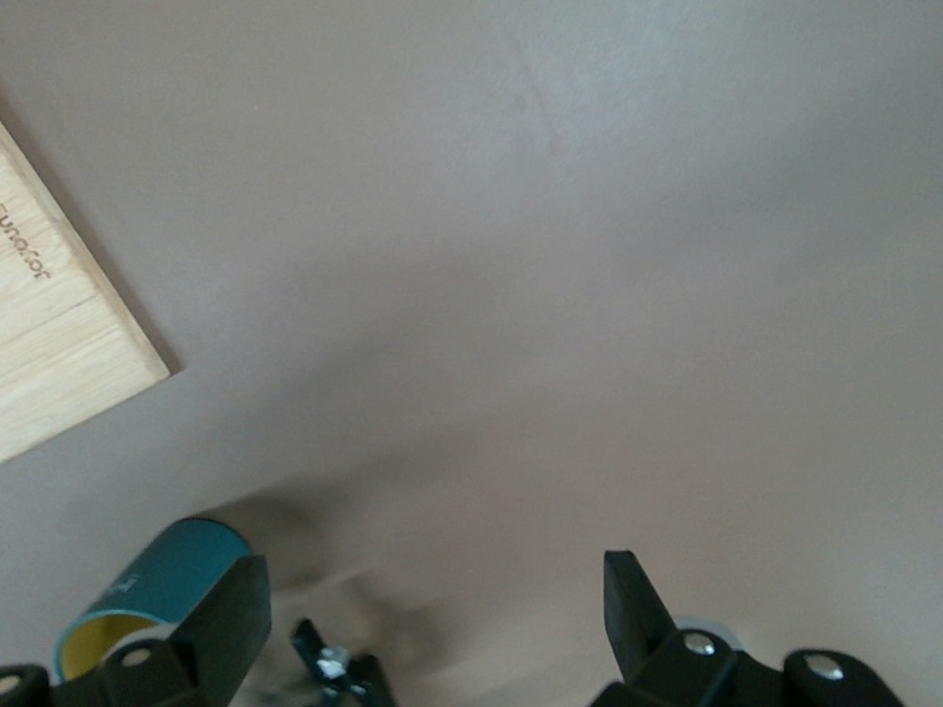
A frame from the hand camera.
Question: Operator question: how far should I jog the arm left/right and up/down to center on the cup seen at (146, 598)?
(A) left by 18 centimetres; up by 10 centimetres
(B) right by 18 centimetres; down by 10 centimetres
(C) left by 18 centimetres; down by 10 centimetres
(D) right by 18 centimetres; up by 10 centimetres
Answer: (C)

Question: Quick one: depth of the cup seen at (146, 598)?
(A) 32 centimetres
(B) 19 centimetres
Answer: (A)

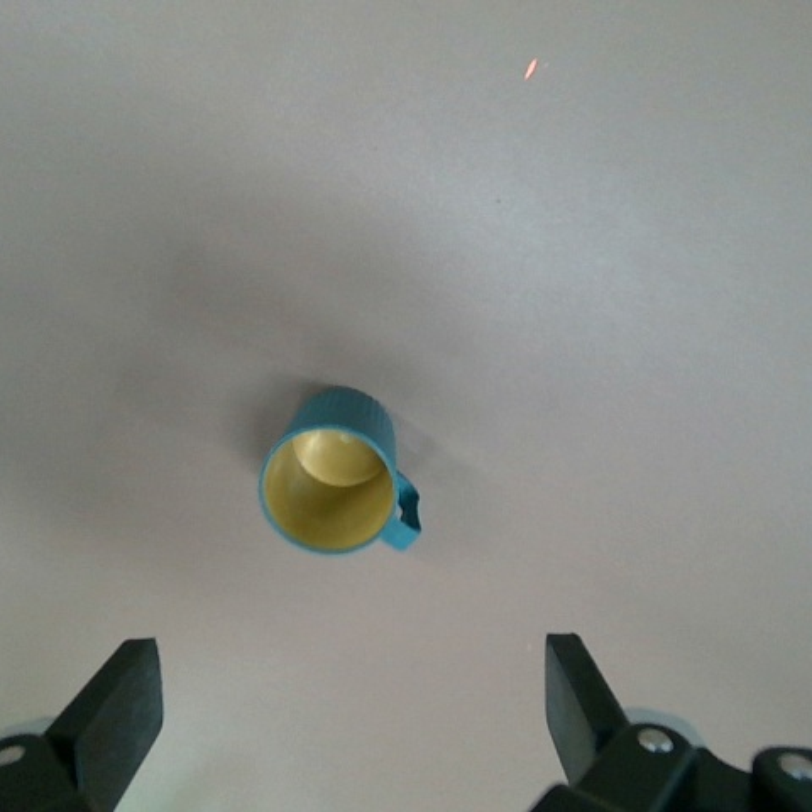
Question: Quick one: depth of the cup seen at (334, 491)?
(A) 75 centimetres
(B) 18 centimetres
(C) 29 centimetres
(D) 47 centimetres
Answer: (D)

